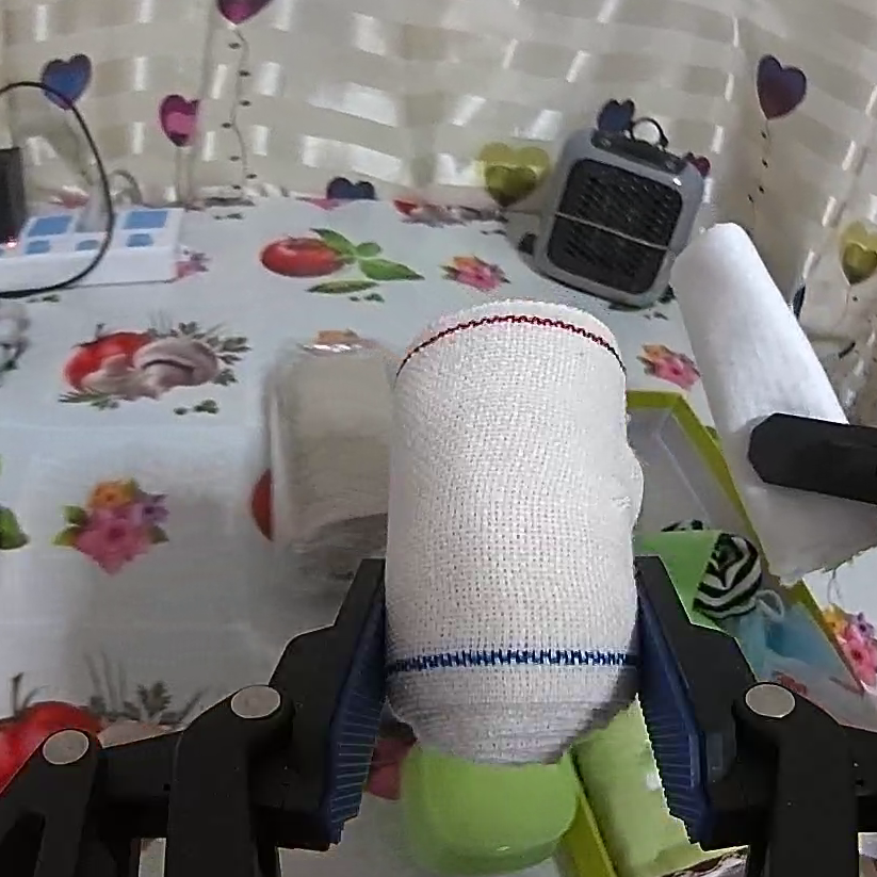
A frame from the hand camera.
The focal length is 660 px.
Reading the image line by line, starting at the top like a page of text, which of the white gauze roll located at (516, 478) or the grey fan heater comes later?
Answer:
The white gauze roll
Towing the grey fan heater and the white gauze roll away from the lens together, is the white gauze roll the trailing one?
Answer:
Yes
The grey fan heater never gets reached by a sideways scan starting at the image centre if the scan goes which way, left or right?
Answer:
Left
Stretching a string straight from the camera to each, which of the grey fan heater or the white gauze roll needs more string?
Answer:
The grey fan heater
